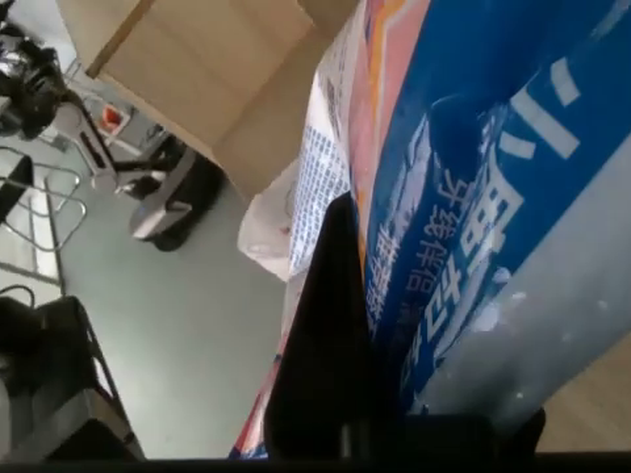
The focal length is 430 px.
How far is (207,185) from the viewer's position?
2119 mm

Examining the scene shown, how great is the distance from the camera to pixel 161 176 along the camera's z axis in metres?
2.123

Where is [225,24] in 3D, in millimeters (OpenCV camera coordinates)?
(-158, -374, 762)

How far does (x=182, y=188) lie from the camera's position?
6.694 ft

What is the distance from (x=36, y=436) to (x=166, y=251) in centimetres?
174.3

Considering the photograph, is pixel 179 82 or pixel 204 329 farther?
pixel 204 329

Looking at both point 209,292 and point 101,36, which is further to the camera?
point 209,292

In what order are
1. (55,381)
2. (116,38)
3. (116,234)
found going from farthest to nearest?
(116,234)
(116,38)
(55,381)

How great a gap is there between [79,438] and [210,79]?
0.613m

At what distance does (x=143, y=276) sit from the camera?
2.289 m

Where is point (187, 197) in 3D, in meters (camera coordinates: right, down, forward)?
(-0.606, -0.185, 2.075)

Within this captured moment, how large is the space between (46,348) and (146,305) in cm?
164.2

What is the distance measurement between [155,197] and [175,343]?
2.265 ft

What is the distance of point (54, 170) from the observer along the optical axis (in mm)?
3535

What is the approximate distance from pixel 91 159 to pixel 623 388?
2026mm

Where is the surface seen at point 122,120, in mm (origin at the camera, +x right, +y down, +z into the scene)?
(-1372, -832, 3126)

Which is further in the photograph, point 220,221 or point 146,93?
point 220,221

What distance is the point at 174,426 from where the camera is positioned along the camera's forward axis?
1.673 meters

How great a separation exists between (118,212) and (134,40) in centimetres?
234.0

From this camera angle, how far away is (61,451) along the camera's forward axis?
45.0 cm

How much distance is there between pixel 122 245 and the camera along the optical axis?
8.508 ft

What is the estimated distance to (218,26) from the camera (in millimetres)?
760

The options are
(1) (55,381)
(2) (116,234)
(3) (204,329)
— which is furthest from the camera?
(2) (116,234)
